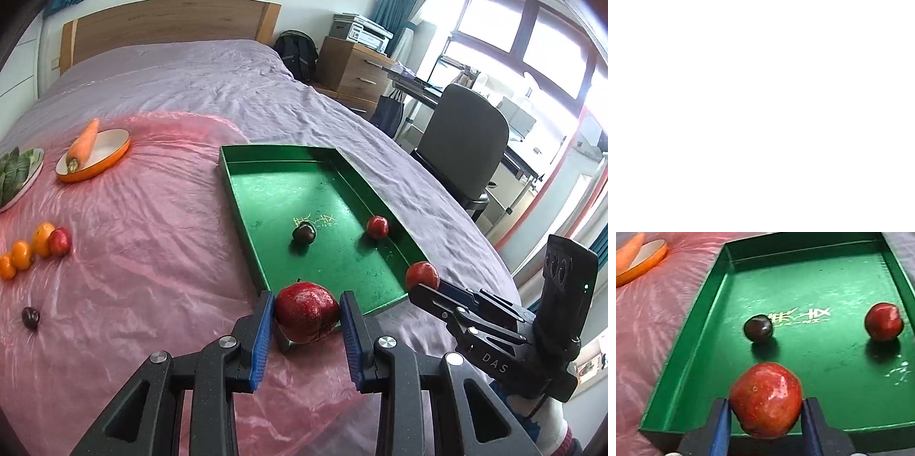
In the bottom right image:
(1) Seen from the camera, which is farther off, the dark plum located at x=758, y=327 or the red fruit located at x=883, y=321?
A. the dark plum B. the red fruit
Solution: A. the dark plum
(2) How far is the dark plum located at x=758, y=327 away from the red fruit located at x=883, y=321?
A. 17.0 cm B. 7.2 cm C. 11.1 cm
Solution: C. 11.1 cm
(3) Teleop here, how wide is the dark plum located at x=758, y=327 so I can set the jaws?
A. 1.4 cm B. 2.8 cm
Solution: B. 2.8 cm
